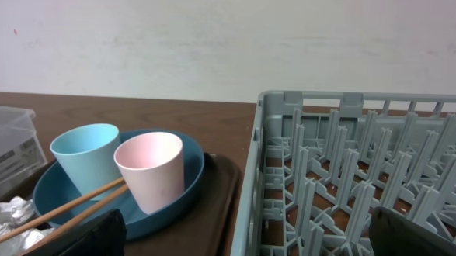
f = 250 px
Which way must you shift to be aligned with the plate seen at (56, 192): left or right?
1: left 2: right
1
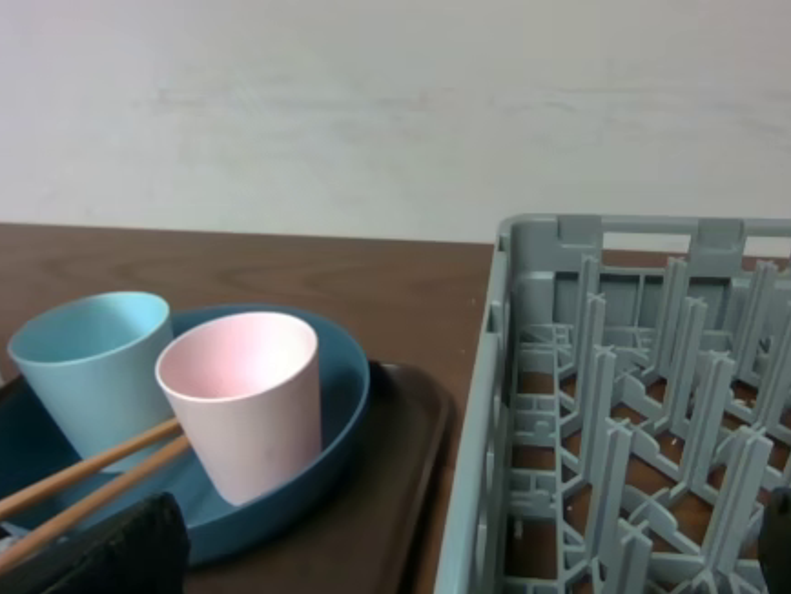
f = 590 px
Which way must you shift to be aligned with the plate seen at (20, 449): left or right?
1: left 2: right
1
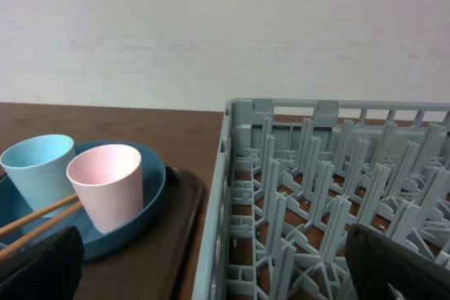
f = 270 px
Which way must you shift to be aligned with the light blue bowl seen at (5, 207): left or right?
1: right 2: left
2
